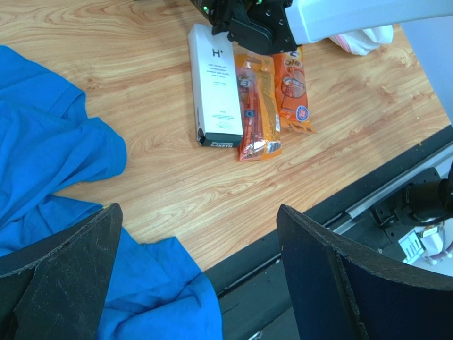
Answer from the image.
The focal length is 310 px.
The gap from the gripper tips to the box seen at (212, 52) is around 33.3 centimeters.
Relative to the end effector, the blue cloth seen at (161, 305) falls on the left.
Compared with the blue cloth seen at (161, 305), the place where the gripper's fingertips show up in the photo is higher.
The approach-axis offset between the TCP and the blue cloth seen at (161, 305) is 2.8 centimeters.
